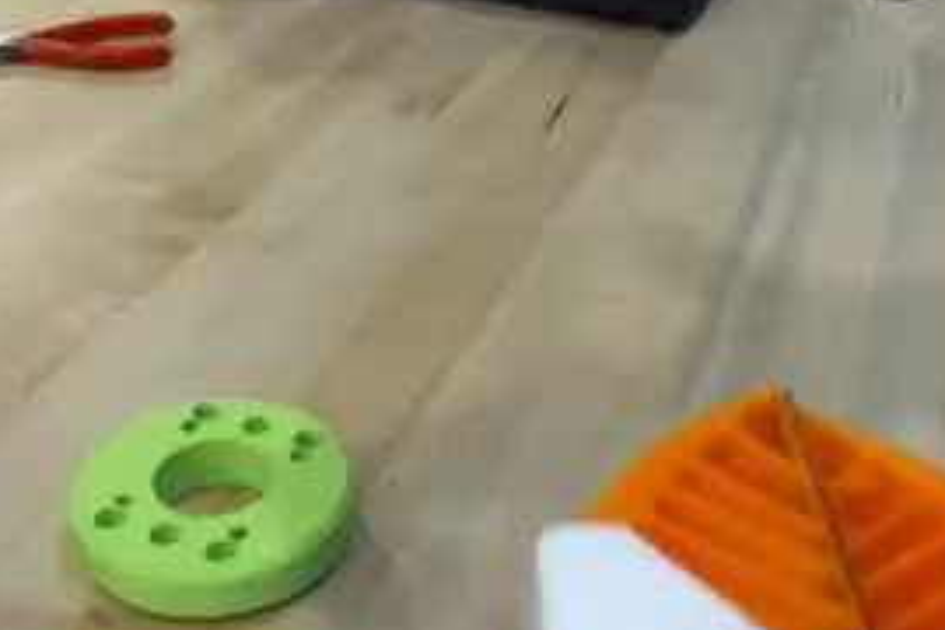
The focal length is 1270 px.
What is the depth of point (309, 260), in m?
0.55
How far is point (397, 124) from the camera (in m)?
0.67
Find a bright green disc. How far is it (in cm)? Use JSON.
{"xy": [187, 565], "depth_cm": 37.1}
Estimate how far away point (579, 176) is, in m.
0.62
